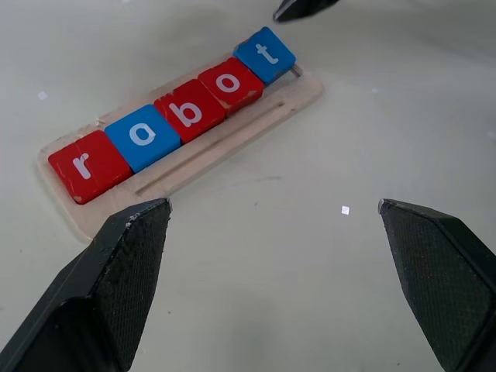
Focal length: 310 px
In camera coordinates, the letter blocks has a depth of 6.6 inches.
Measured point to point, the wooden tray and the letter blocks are 1.9 inches apart.
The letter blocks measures 1.2 inches across.
